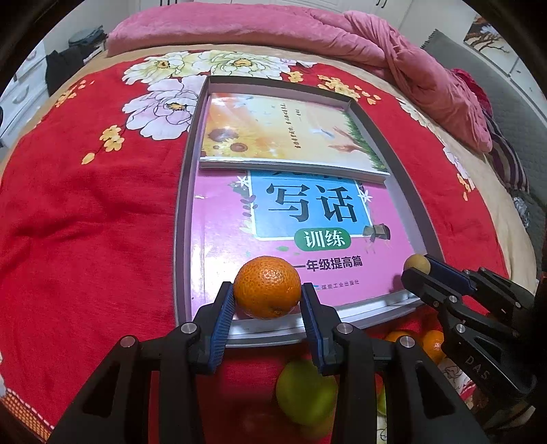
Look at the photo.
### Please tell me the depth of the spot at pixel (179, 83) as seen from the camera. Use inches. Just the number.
9.2

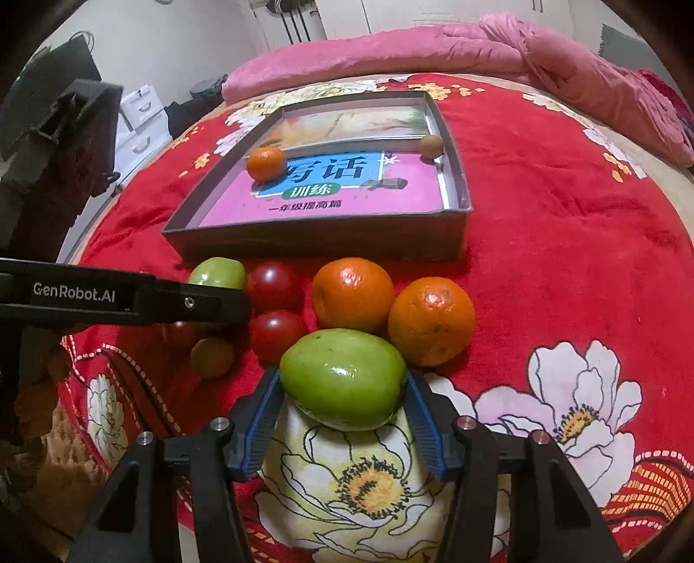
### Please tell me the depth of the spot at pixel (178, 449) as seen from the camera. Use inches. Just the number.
2.5

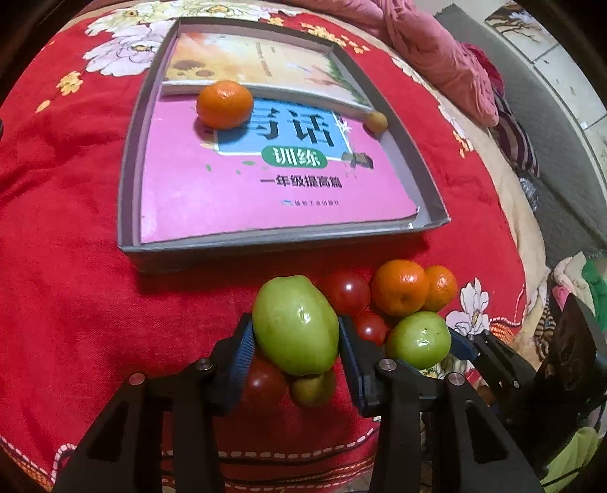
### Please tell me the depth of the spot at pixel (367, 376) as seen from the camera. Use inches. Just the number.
2.9

